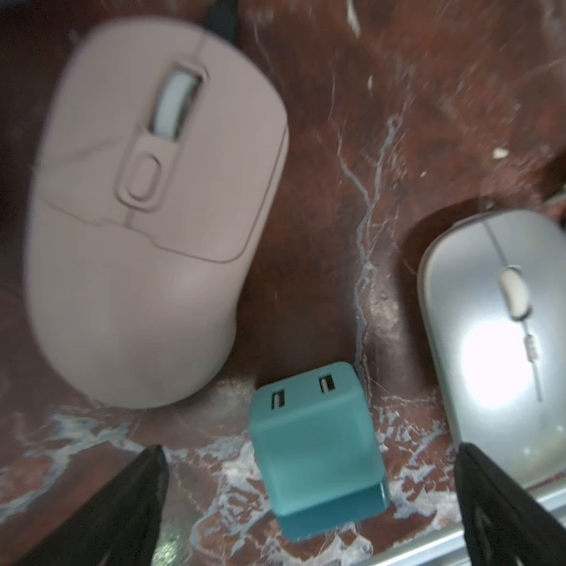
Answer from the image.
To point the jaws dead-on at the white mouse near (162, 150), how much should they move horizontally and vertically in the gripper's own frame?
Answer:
35 mm to the left, 80 mm up
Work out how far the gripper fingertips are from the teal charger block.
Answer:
10 mm
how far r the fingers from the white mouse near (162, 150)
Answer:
89 mm
